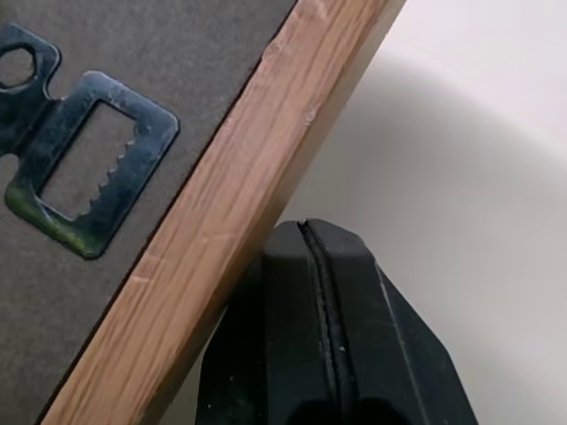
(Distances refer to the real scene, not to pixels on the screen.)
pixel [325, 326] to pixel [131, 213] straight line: 3 cm.
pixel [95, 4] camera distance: 7 cm.
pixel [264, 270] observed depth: 8 cm.
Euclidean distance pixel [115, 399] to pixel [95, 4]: 5 cm.
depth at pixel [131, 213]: 7 cm.
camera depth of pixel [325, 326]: 7 cm.
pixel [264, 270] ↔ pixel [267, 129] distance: 2 cm.
